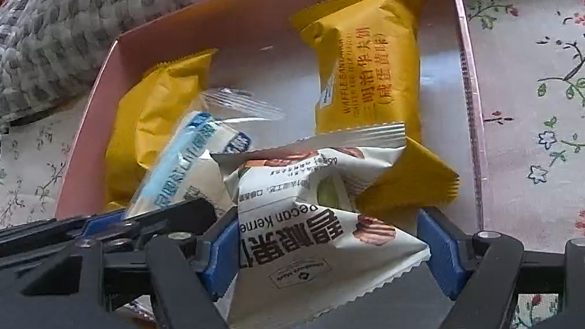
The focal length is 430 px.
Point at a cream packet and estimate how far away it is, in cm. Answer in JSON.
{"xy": [313, 254], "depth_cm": 12.3}
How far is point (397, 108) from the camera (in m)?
0.170
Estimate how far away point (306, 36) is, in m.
0.211
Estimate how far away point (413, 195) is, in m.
0.173
